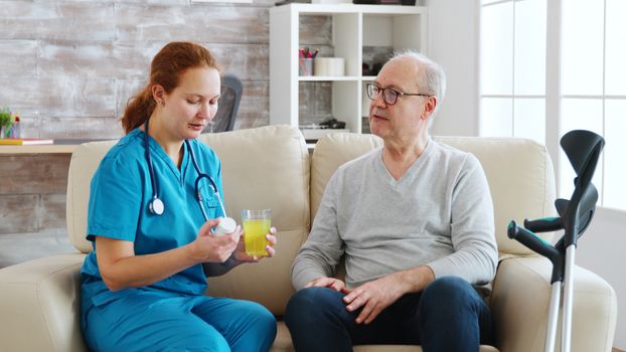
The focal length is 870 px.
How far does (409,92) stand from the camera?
2.54 metres

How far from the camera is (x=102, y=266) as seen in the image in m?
2.09

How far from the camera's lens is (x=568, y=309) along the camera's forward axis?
1780 mm

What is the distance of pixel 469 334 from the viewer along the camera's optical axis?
211 centimetres

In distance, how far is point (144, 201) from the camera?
2.16 m

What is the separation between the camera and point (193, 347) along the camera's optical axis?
2.03m

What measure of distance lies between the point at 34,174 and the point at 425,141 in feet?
9.87

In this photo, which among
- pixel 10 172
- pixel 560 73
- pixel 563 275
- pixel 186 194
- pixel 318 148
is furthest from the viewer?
pixel 10 172

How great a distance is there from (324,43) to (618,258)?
96.5 inches

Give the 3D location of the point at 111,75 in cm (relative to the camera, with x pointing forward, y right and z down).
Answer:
(501, -117, -58)

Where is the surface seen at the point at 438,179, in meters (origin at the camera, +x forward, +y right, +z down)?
(2.49, 0.36, 0.01)

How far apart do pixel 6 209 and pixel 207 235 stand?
10.6 ft

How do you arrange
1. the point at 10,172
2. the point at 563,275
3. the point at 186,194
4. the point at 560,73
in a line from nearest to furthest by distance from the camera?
the point at 563,275
the point at 186,194
the point at 560,73
the point at 10,172

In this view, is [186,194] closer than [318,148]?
Yes

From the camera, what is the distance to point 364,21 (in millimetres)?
5391

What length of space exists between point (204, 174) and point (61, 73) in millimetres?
2911

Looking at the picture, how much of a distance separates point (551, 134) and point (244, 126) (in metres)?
2.02

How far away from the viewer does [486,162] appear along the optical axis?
8.91 feet

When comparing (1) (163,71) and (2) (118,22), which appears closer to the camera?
(1) (163,71)

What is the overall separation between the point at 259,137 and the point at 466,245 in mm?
775

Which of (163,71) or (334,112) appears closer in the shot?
(163,71)

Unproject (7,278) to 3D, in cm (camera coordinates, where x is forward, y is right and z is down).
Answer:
(214, -75, 25)

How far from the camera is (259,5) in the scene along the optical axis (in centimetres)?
522
